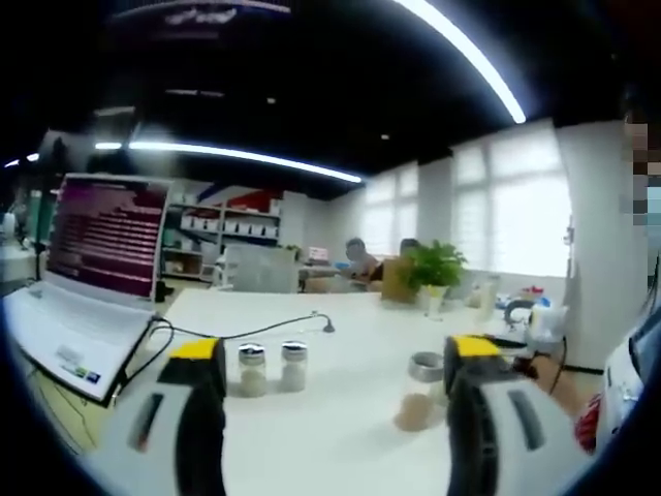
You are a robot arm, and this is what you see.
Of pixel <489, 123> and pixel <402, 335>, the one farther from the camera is pixel <489, 123>.
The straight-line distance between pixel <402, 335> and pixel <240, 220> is 16.3 feet.
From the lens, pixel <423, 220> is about 10.2 feet away.
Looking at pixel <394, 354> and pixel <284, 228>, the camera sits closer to pixel <394, 354>.
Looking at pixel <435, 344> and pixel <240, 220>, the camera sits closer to pixel <435, 344>.
